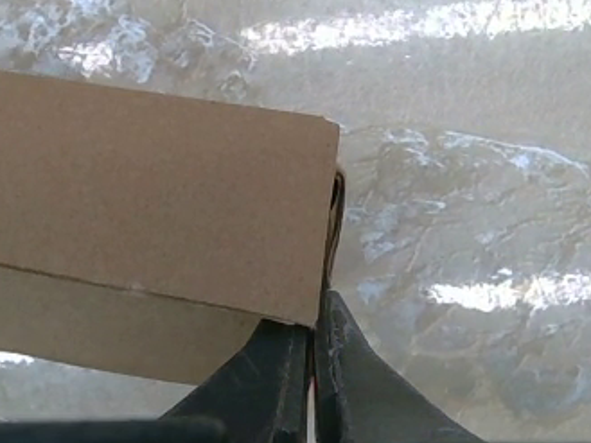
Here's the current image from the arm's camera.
Not the pixel distance, the real one: how far is the box at (x=18, y=203) from point (x=387, y=235)? Answer in a sentence. Measured point to point, the box at (x=18, y=203) and point (x=387, y=235) are 13.7 cm apart.
Between point (x=471, y=183) and point (x=254, y=158), how far is it? Answer in a sentence. A straight line from point (x=254, y=158) to point (x=471, y=183) would be 12.1 cm long.
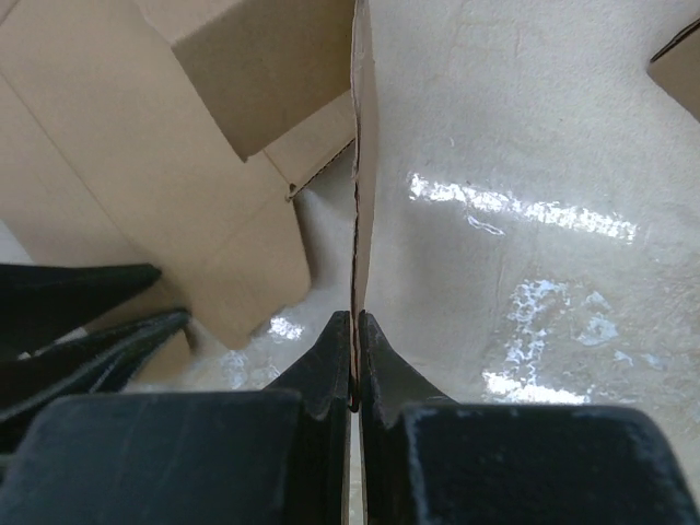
Not the pixel distance, the real one: how far is the sheet at (x=143, y=131) from point (x=513, y=273)? Answer in a sentence. Measured point to point, the sheet at (x=143, y=131) and point (x=513, y=273) are 19.7 cm apart.
Between point (x=317, y=119) and point (x=493, y=156), how far is it? Answer in a sentence. A straight line from point (x=493, y=156) to point (x=317, y=119) would be 8.3 cm long.
